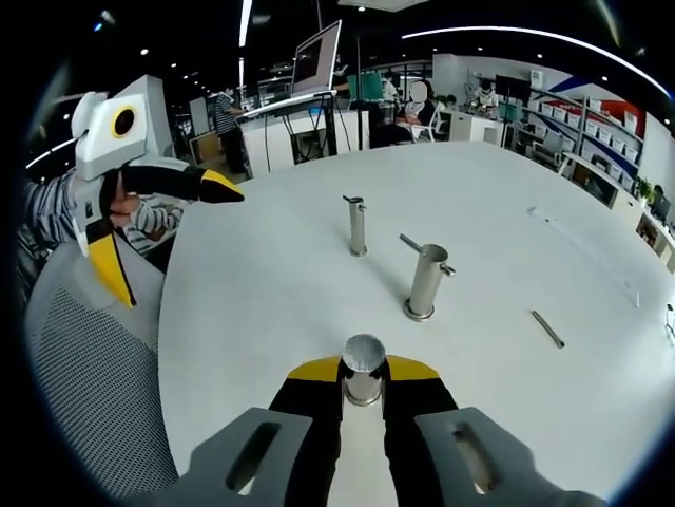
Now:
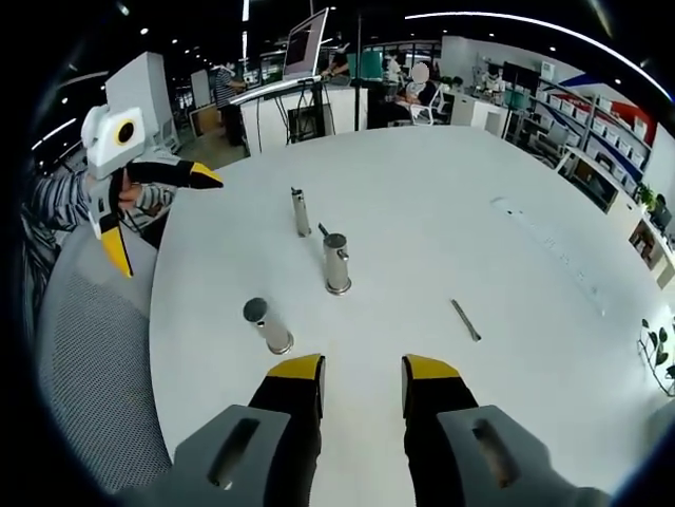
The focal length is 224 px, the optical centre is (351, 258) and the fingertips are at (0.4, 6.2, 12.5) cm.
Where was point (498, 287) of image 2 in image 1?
[562, 293]
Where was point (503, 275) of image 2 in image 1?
[562, 280]
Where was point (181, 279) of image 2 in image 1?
[196, 308]
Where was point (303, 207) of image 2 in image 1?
[361, 219]
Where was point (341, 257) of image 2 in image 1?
[445, 271]
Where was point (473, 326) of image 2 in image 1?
[556, 335]
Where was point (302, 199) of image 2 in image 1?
[362, 208]
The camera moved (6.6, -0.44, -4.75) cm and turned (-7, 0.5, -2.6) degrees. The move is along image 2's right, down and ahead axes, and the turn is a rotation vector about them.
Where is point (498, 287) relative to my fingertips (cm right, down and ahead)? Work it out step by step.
Match in image 1: (562, 293)
Lens distortion: too large to triangulate
Estimated depth ≈ 22.3 cm
Right of the camera ≈ 17.4 cm
Down from the camera ≈ 3.4 cm
Offset = (right, down, depth) - fingertips = (17.4, 3.4, 22.3) - (0.4, 6.2, 12.5) = (17.0, -2.8, 9.8) cm
Between the fingers? no
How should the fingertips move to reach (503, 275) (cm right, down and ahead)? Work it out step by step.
Match in image 1: (562, 280)
Lens distortion: too large to triangulate
Estimated depth ≈ 23.5 cm
Right of the camera ≈ 19.2 cm
Down from the camera ≈ 2.1 cm
Offset = (right, down, depth) - fingertips = (19.2, 2.1, 23.5) - (0.4, 6.2, 12.5) = (18.8, -4.1, 11.0) cm
Between the fingers? no
